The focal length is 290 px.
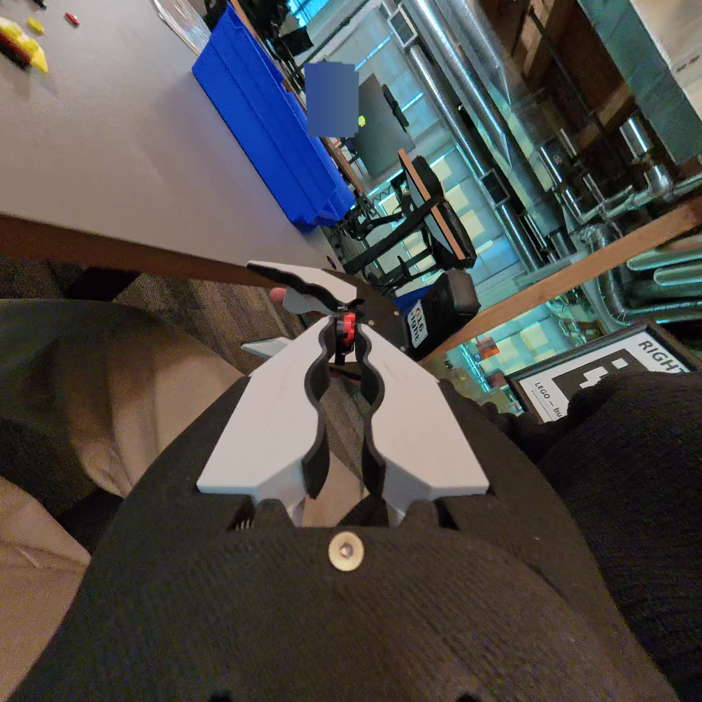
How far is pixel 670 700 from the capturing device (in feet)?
0.13

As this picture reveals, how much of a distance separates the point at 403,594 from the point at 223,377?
14.65 inches

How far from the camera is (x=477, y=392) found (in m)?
4.48

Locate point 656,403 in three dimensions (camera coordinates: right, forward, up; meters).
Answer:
(0.250, 0.241, -0.043)

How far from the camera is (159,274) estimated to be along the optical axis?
0.791 ft

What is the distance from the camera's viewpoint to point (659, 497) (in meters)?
0.19

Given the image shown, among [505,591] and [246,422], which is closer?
[505,591]

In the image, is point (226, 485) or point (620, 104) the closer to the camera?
point (226, 485)

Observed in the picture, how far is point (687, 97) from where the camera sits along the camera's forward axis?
5.696 feet

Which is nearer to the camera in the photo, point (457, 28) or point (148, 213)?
point (148, 213)

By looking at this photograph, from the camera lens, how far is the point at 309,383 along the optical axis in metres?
0.09

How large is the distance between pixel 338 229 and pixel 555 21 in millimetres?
3079

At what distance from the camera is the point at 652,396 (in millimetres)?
248

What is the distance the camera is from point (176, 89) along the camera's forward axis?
375mm

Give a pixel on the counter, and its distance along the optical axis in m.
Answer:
[114, 159], 0.218 m

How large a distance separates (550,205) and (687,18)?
3014 mm

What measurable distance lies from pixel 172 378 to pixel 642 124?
3.37 metres

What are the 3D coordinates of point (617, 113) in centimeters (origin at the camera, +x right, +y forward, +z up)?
(263.7, 291.2, 234.4)
